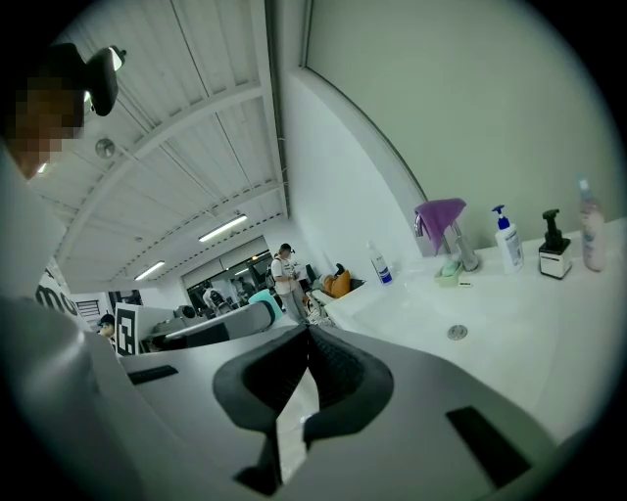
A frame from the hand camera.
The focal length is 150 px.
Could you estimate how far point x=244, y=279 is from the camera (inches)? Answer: 164 in.
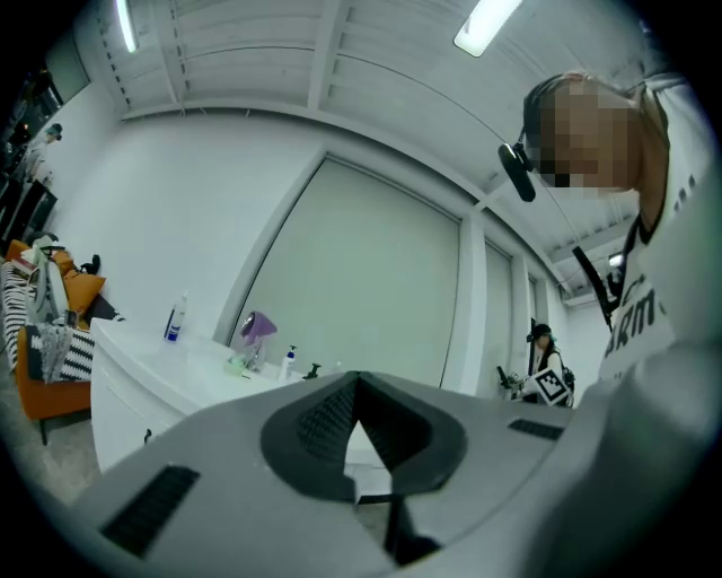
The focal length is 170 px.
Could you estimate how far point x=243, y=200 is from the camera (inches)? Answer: 35 in.
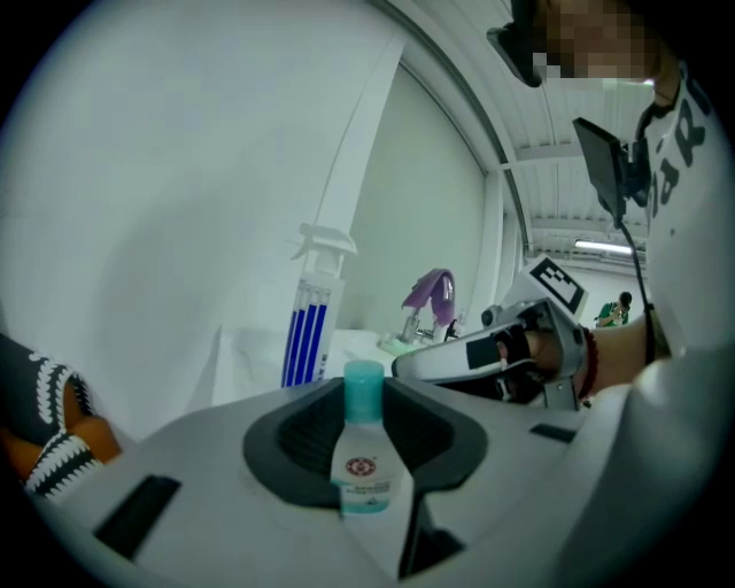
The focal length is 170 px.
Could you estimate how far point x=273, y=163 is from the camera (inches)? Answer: 12 in.
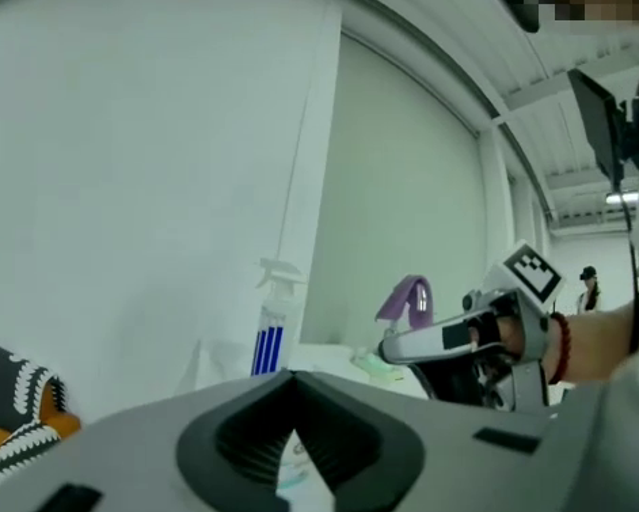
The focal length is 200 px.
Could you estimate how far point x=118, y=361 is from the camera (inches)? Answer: 12 in.
